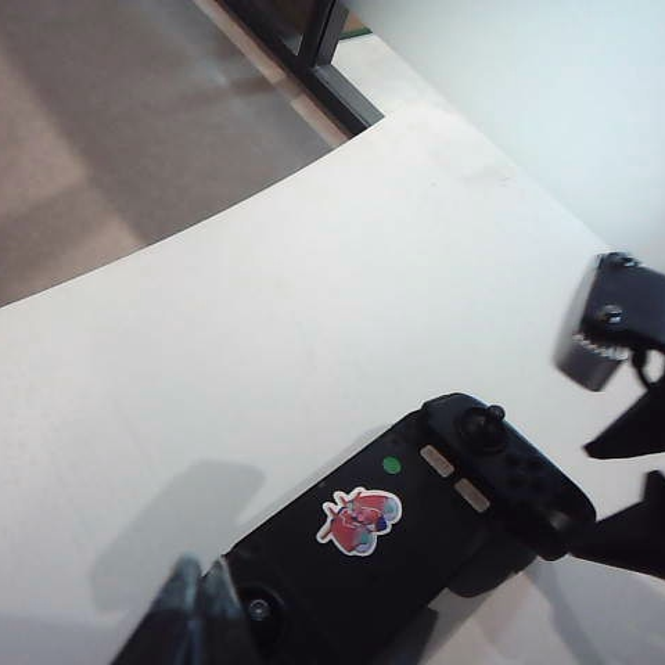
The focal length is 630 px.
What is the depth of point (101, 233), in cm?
144.9
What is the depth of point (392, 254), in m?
0.488
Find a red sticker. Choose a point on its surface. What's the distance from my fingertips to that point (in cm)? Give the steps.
Where the fingertips would meet: at (200, 586), depth: about 9.5 cm
Red sticker: at (363, 513), depth: about 33.5 cm
Ahead = object depth - fingertip depth = 33.5 - 9.5 = 24.0 cm
Right of the fingertips: about 6.3 cm
Down from the fingertips: about 5.7 cm
Distance = sqrt(ahead^2 + right^2 + down^2) = sqrt(24.0^2 + 6.3^2 + 5.7^2) = 25.5 cm
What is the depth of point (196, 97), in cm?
178.6
